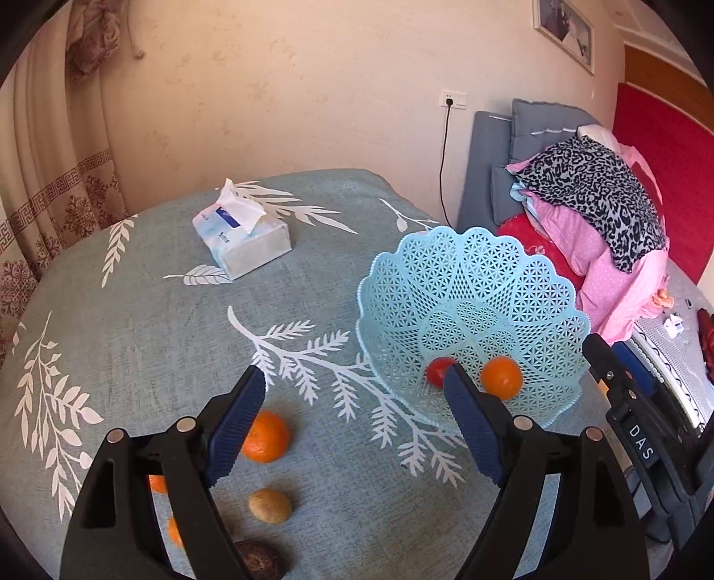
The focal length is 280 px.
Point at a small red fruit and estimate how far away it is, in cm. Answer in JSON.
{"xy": [437, 370], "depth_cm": 20.6}
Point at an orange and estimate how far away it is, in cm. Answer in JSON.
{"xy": [266, 436], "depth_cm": 16.0}
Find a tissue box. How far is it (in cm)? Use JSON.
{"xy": [241, 240], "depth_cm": 28.7}
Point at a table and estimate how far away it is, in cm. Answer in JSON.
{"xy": [133, 321], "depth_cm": 25.0}
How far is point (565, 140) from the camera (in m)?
1.086
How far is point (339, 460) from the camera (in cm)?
17.4
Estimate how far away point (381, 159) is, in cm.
115.4
